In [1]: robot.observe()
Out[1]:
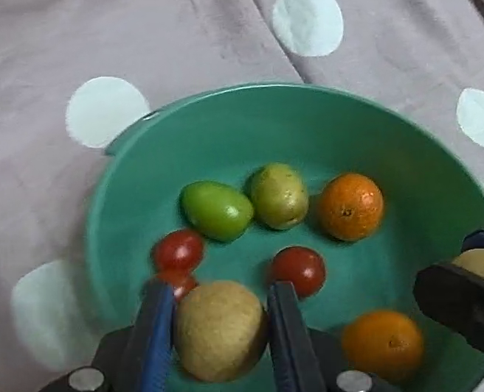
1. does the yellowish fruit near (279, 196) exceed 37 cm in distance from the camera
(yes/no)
No.
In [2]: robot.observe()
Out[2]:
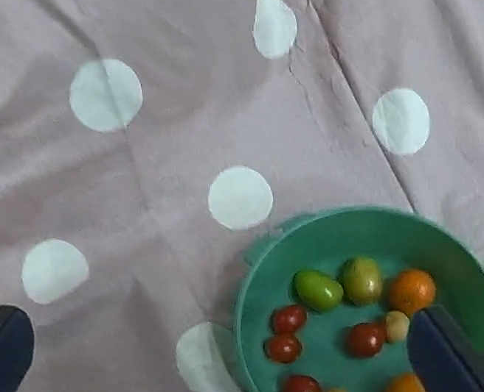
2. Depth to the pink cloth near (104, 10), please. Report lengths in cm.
33.8 cm.
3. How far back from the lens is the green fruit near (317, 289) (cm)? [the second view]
37.8 cm.
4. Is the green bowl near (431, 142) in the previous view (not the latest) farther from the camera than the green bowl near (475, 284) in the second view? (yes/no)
No.
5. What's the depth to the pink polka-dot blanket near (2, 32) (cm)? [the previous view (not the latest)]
28.9 cm.
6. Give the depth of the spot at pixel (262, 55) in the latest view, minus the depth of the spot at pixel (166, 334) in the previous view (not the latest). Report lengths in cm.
36.6 cm.
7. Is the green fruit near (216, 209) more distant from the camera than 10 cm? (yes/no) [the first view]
Yes.
